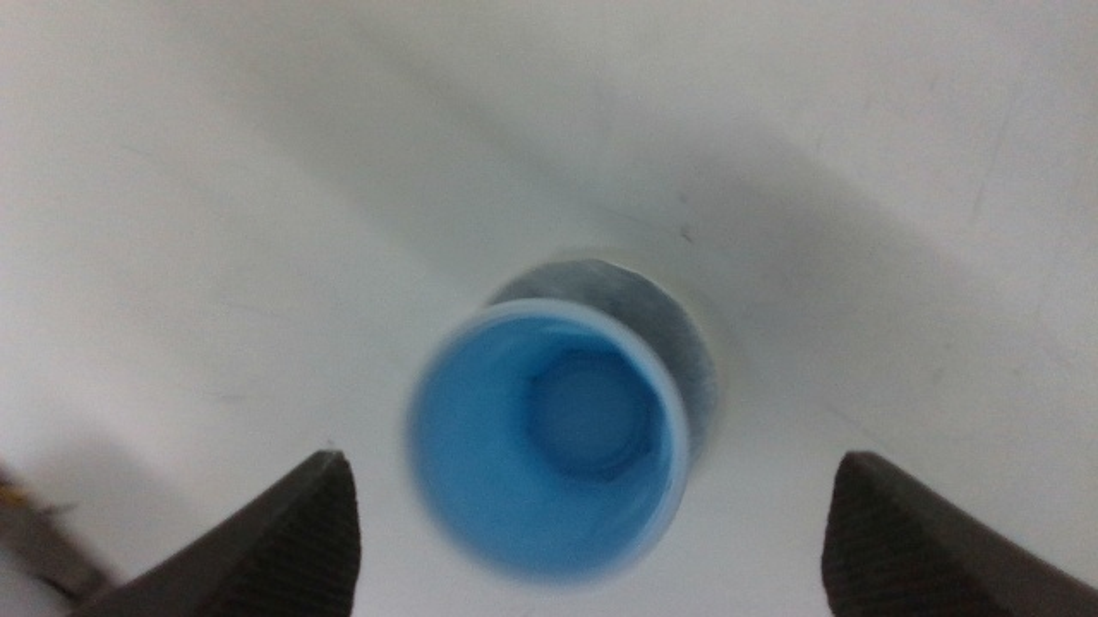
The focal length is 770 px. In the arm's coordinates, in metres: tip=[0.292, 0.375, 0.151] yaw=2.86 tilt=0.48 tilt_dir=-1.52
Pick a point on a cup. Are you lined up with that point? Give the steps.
Cup: at (553, 434)
Where the gripper would land: (636, 454)
Offset right in the picture ≈ -0.027 m
Offset up in the picture ≈ 0.006 m
Picture right, in the arm's axes = (cos(yaw), sin(yaw)) = (cos(2.86), sin(2.86)) = (-0.961, 0.278)
Picture up, in the arm's axes = (-sin(yaw), cos(yaw)) = (-0.278, -0.961)
Move = offset right × picture right + offset up × picture up = -0.027 × (-0.961, 0.278) + 0.006 × (-0.278, -0.961) = (0.024, -0.013) m
New position = tip + move = (0.292, 0.375) + (0.024, -0.013) = (0.316, 0.362) m
Distance to move = √(0.024² + (-0.013)²) = 0.027 m
Lined up (within 0.02 m)? 0.027 ≥ 0.02, so no
